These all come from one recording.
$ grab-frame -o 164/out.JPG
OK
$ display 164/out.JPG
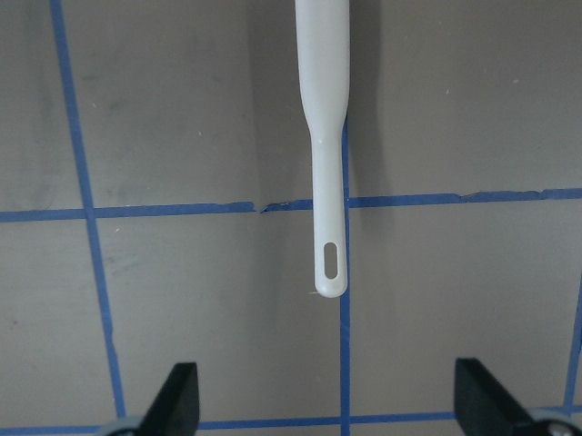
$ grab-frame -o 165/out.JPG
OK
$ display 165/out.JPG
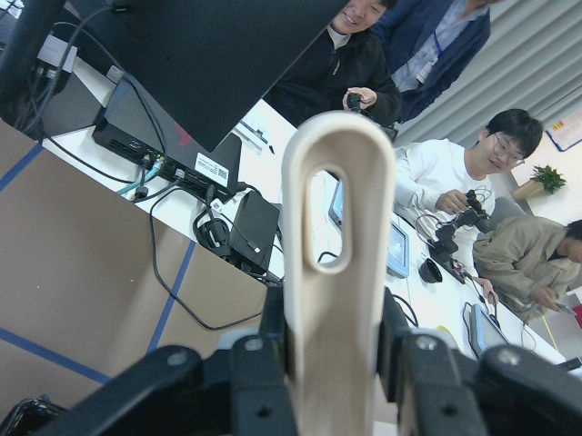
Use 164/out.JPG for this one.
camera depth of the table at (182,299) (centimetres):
41.7
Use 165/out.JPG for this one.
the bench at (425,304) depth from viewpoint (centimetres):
117.8
